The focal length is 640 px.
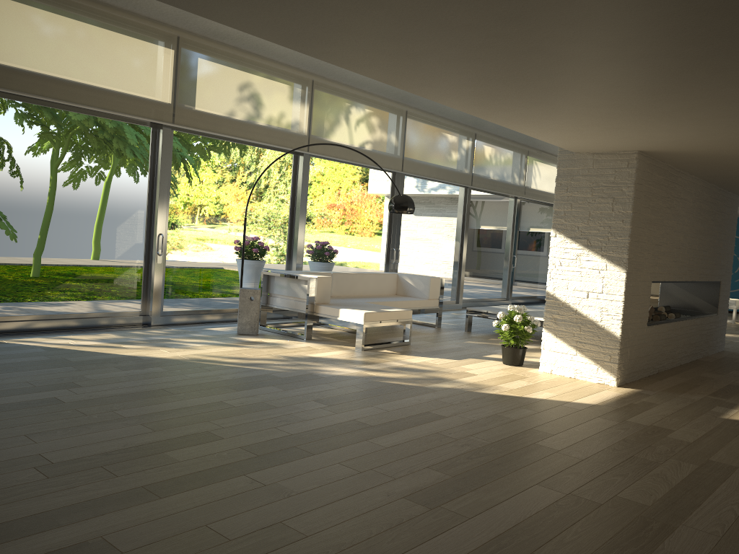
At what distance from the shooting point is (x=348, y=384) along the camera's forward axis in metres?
4.70

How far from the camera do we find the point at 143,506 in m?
2.41

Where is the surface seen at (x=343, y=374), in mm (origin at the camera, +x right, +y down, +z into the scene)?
(-206, 829, 5006)

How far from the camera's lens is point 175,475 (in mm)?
2744

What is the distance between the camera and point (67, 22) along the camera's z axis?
5.64m

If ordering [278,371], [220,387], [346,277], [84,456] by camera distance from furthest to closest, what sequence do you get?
1. [346,277]
2. [278,371]
3. [220,387]
4. [84,456]

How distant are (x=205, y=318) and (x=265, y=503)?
4821mm

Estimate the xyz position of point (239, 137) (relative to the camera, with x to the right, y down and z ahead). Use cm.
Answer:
(-145, -146, 712)

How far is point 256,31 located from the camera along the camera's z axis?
284 cm

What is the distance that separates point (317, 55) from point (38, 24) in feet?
11.8

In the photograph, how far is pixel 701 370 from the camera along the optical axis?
6.45 meters

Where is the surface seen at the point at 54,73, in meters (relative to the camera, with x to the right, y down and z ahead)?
(-2.75, -1.70, 5.60)

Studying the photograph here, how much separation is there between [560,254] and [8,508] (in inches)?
180

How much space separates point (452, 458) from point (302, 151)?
532 cm

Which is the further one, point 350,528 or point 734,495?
point 734,495

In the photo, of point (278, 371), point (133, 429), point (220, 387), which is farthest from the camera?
point (278, 371)

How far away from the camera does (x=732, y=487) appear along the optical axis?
310 centimetres

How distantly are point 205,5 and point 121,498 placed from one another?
197 centimetres

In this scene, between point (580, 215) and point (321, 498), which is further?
point (580, 215)

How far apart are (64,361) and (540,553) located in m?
3.83

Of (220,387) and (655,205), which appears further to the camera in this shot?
(655,205)

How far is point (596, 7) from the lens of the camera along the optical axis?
2289 millimetres

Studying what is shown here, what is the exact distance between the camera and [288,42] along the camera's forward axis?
2.98m
